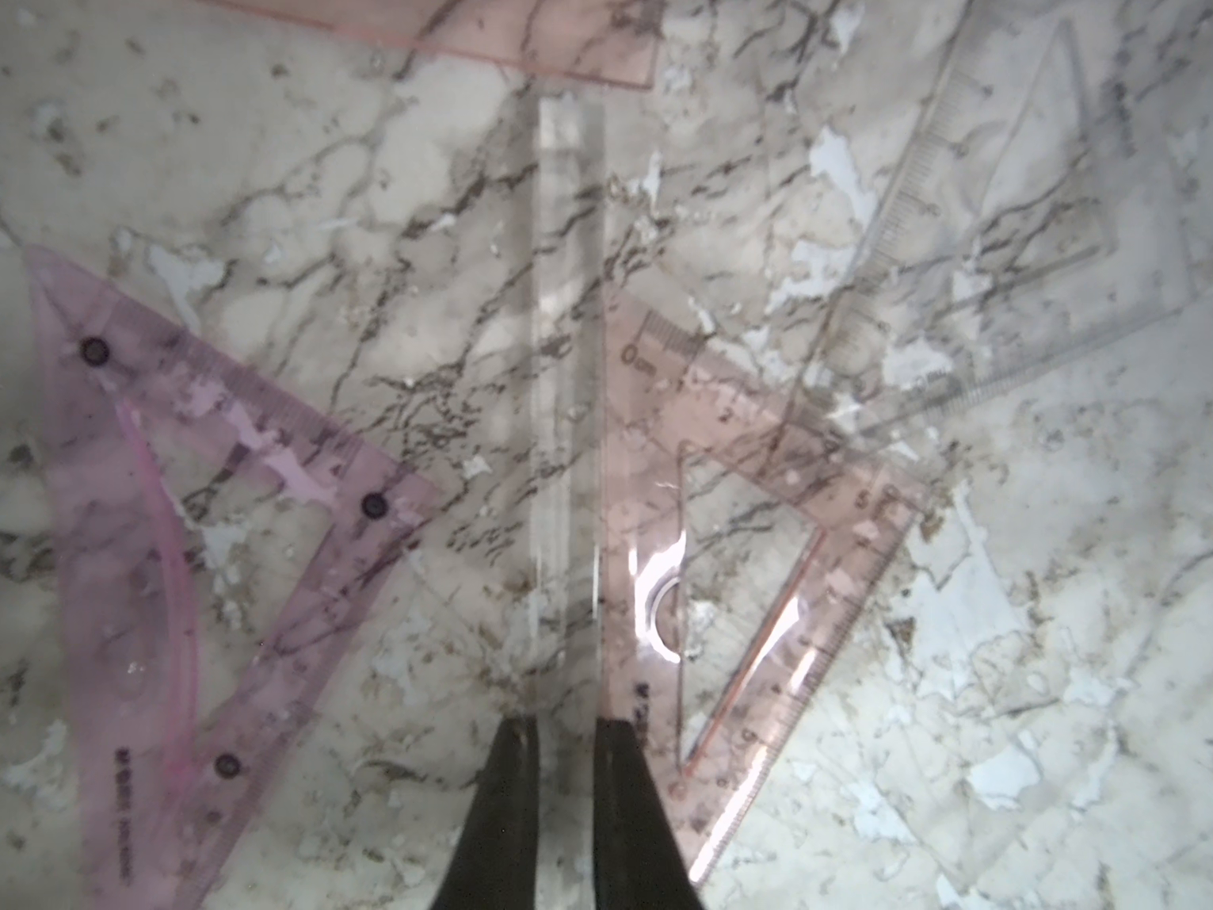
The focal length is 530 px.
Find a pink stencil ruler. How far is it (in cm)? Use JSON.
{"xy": [173, 779], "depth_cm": 9.6}
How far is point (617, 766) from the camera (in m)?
0.079
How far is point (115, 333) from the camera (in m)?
0.085
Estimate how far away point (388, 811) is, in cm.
10.0
